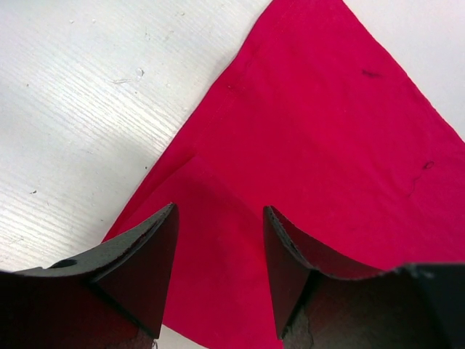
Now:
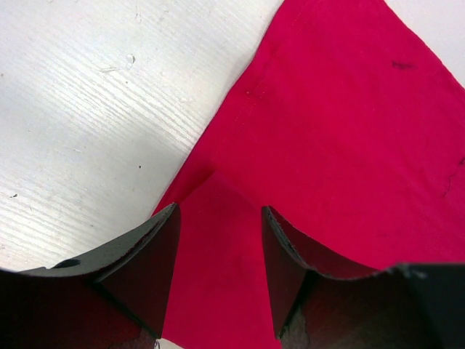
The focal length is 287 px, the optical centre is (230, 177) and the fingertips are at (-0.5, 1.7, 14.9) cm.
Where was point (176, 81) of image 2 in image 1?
[178, 92]
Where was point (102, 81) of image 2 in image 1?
[114, 91]
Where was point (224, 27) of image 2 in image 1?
[221, 45]
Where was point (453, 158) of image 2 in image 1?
[418, 163]
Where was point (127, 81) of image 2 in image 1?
[136, 92]
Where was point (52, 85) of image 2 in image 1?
[70, 94]
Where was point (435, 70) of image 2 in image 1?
[401, 80]
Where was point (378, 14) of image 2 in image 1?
[350, 27]
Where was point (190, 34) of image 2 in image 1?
[192, 51]
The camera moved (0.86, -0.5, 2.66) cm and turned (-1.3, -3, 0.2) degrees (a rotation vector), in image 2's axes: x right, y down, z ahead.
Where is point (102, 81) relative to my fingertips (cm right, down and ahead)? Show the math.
In image 1: (114, 91)
Lens distortion: small
Without the rotation = (114, 91) rotated by (1.3, 3, -0.2) degrees = (130, 86)
Parallax in x = 130 - 102 = 28 px
Pixels from centre = 130 - 230 = -100 px
Depth = (focal length · move right - pixels from centre · move ahead) / parallax = (287 · 0.86 - (-100) · 2.66) / 28 = (246.82 - (-266)) / 28 = 512.82 / 28 = 18.3 cm
Right of the camera ≈ -8.3 cm
Down from the camera ≈ -6.2 cm
Offset = (right, down, depth) - fingertips = (-8.3, -6.2, 18.3) - (-0.5, 1.7, 14.9) = (-7.8, -7.9, 3.4) cm
If I closed now, would that point be between the fingertips? no
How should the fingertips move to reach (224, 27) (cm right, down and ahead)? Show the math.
In image 1: (221, 45)
Lens distortion: small
Without the rotation = (221, 45) rotated by (1.3, 3, -0.2) degrees = (236, 37)
Parallax in x = 236 - 224 = 12 px
Pixels from centre = 236 - 230 = 6 px
Depth = (focal length · move right - pixels from centre · move ahead) / parallax = (287 · 0.86 - 6 · 2.66) / 12 = (246.82 - 15.96) / 12 = 230.86 / 12 = 19.2 cm
Right of the camera = (x - centre x) · depth / focal length = (224 - 230) · 19.2 / 287 = -0.4 cm
Down from the camera = (y - centre y) · depth / focal length = (27 - 177) · 19.2 / 287 = -10.0 cm
Offset = (right, down, depth) - fingertips = (-0.4, -10.0, 19.2) - (-0.5, 1.7, 14.9) = (0.1, -11.7, 4.3) cm
If I closed now, would that point be between the fingertips? no
